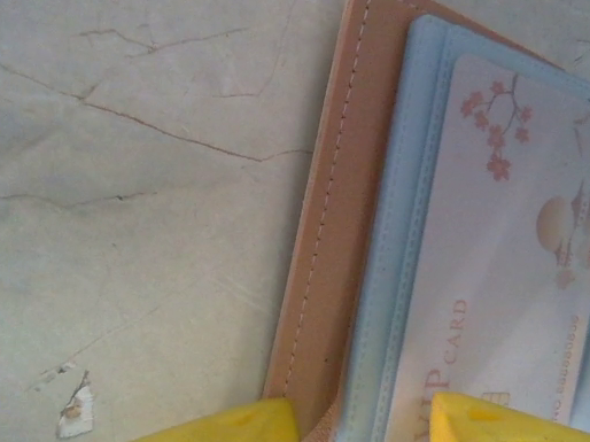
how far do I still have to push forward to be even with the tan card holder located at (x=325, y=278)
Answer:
0.008 m
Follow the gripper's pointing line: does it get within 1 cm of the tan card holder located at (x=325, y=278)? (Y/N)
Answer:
N
